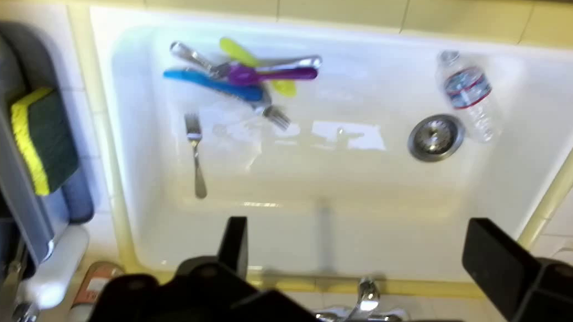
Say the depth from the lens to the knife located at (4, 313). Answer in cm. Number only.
51.1

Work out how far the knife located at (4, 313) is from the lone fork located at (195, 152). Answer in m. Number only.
0.409

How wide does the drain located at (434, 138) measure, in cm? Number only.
11.1

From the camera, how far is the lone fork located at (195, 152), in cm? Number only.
79.7

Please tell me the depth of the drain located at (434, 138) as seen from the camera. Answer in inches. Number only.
31.9

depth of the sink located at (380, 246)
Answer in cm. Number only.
85.1

